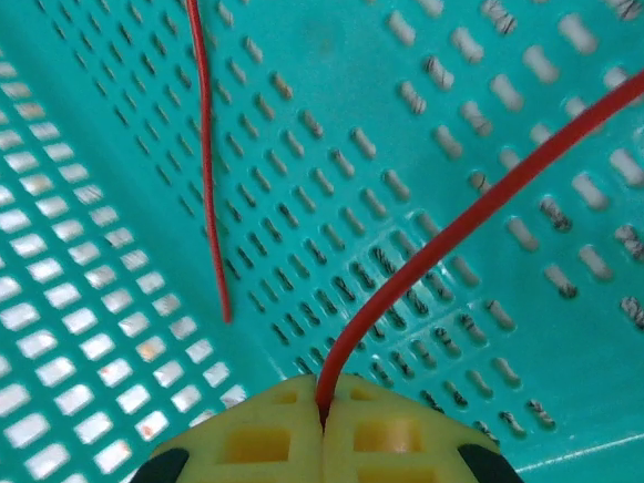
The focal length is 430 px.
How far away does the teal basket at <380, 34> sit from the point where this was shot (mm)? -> 112mm
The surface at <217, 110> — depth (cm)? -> 14.5cm
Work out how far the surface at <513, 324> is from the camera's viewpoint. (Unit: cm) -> 11.8cm
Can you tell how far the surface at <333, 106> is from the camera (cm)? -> 12.5cm
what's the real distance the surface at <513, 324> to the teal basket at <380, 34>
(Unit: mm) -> 85mm
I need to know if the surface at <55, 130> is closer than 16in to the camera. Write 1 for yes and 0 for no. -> 1
